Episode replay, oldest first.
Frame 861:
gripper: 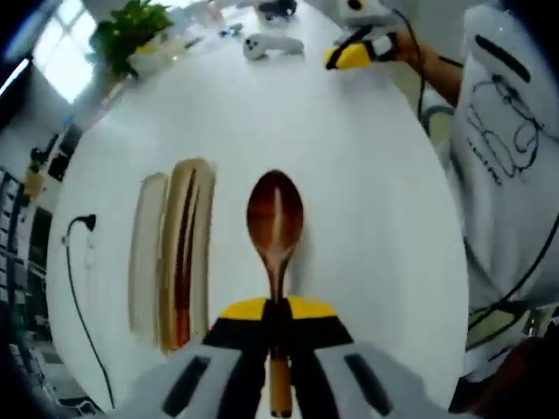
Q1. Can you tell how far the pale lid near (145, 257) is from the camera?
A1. About 21.2 cm.

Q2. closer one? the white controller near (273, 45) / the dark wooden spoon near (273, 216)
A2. Going with the dark wooden spoon.

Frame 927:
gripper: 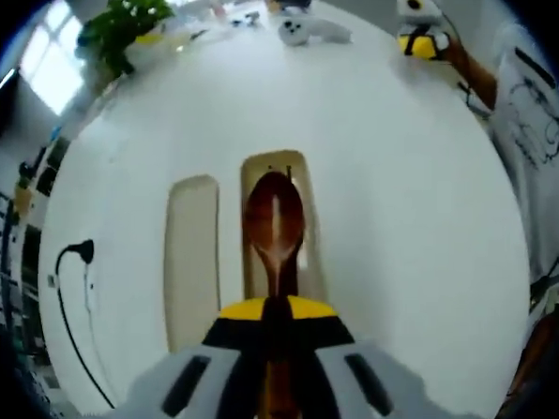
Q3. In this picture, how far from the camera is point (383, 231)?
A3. It's 13.5 cm away.

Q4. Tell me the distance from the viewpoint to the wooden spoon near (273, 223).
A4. 12.4 cm from the camera.

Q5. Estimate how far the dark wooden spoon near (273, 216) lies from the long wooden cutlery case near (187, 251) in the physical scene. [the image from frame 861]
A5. It's about 11.8 cm.

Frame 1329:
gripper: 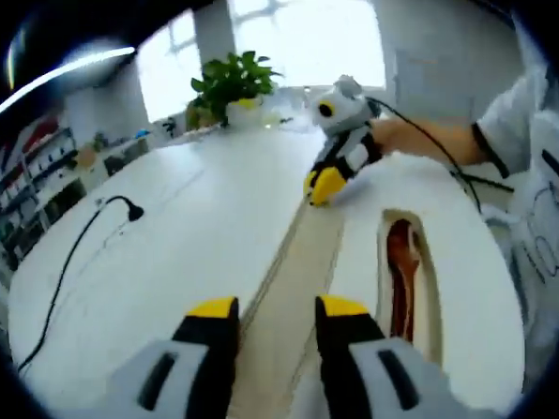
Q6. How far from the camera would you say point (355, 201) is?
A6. Estimated at 26.4 cm.

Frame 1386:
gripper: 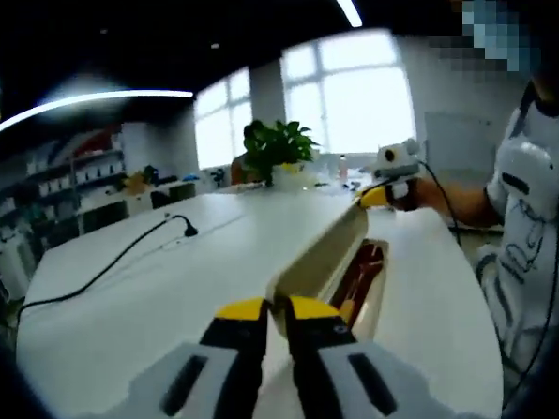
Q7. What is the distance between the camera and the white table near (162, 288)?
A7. 24.6 cm, roughly.

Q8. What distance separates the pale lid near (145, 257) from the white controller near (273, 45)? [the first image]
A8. Just about 44.0 cm.

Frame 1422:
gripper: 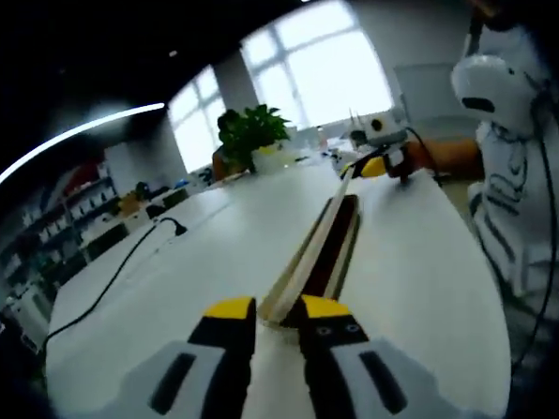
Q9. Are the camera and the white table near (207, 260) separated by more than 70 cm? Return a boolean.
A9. False

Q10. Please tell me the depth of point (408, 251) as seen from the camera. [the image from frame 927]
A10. 12.5 cm.

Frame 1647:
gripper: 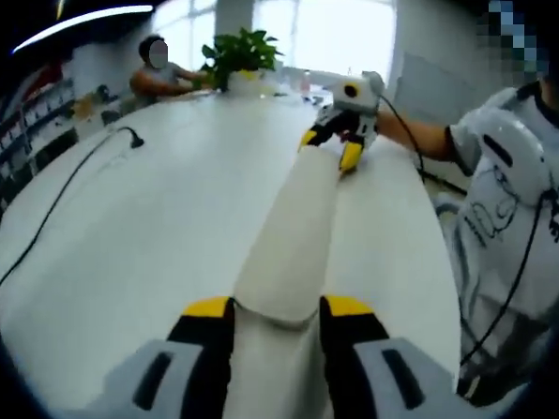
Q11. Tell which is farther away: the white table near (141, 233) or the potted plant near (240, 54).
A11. That's the potted plant.

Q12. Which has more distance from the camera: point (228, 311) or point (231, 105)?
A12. Point (231, 105) lies farther out.

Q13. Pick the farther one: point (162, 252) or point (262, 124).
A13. Point (262, 124) is further away.

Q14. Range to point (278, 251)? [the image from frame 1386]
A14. Its depth is about 34.8 cm.

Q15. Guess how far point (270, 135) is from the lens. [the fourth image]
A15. Maybe 95.4 cm.

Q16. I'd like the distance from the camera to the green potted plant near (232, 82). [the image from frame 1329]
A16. About 68.3 cm.

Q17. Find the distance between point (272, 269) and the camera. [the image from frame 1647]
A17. It's 12.3 cm away.

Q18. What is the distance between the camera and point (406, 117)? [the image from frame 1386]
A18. The depth is 180.0 cm.

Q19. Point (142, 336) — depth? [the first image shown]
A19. That's 17.4 cm.

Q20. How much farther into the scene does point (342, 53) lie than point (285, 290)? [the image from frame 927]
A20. About 12.0 cm.

